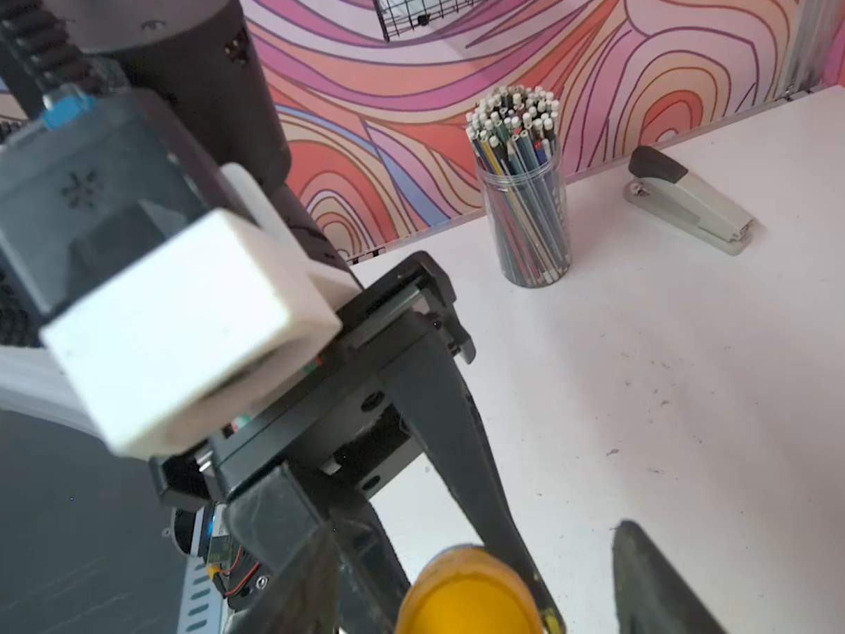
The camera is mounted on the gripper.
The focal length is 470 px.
Give the true size of the grey stapler along its longest axis. (in centimeters) Roughly is fine. 15
What width must the gripper clear to close on the pencil cup in centimeters? Roughly is fine. 8
The pencil cup near (525, 199) and the grey stapler near (665, 190): distance in centimeters? Roughly is fine. 18
What depth does the camera see the grey stapler at in centimeters? Roughly is fine. 53
Checking: how far is the pencil cup from my camera right now in centimeters? Roughly is fine. 45
